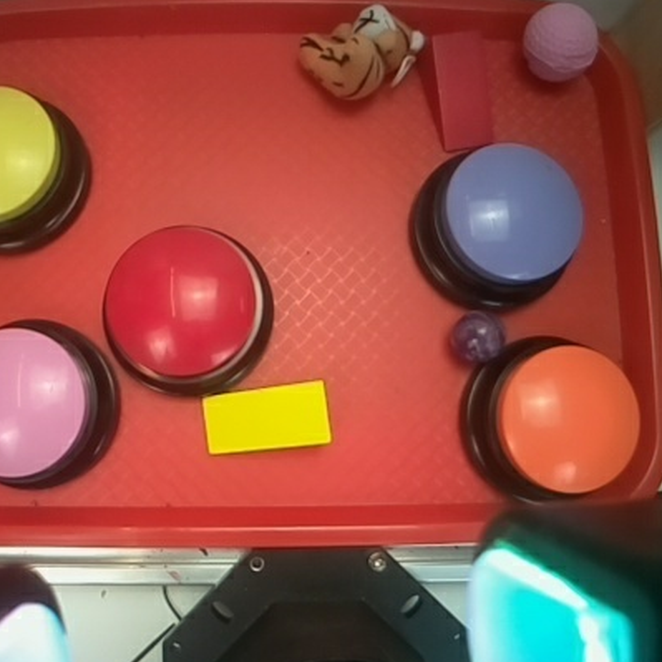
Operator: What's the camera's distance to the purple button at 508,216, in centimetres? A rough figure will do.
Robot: approximately 26 centimetres
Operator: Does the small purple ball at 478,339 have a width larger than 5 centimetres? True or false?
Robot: false
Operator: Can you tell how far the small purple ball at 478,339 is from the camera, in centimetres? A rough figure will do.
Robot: approximately 27 centimetres
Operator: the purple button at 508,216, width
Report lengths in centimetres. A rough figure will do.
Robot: approximately 7 centimetres
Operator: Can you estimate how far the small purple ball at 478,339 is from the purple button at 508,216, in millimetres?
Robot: approximately 62 millimetres
